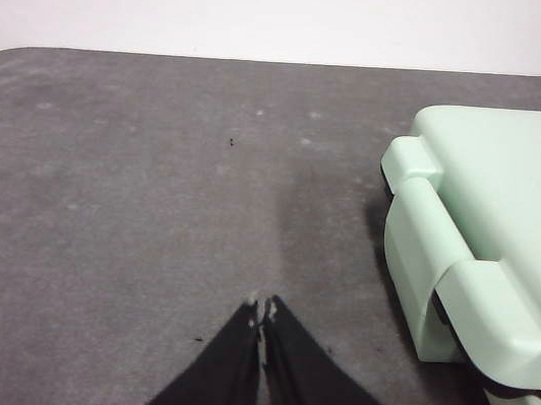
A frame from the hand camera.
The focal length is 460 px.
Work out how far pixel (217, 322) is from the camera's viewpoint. 264 mm
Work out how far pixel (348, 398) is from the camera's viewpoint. 75 mm
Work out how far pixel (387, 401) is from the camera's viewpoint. 230 mm
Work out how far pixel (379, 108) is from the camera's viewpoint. 563 mm
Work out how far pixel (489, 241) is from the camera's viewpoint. 217 mm
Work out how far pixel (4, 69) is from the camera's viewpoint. 585 mm
